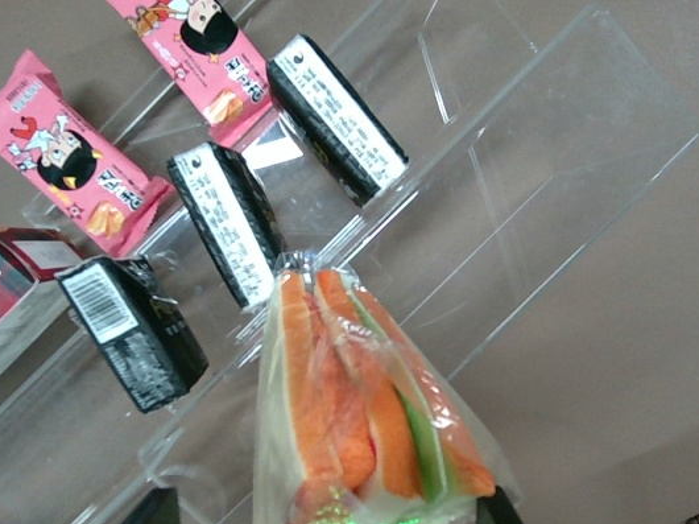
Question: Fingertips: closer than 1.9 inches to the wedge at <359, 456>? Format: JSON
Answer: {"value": true}

